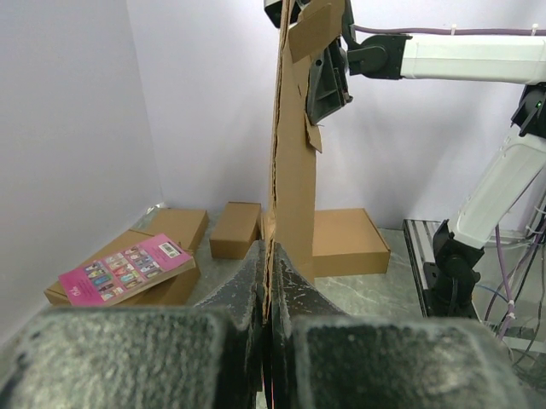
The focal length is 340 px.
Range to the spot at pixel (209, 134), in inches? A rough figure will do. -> 35 in, roughly.
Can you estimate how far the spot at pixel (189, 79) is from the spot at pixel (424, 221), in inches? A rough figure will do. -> Just about 28 in.
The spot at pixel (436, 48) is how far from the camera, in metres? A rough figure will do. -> It's 0.44 m away.
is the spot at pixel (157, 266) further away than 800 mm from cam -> No.
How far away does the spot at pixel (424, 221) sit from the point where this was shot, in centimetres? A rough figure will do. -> It's 89 cm away.
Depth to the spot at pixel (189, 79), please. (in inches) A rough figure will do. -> Maybe 33 in.
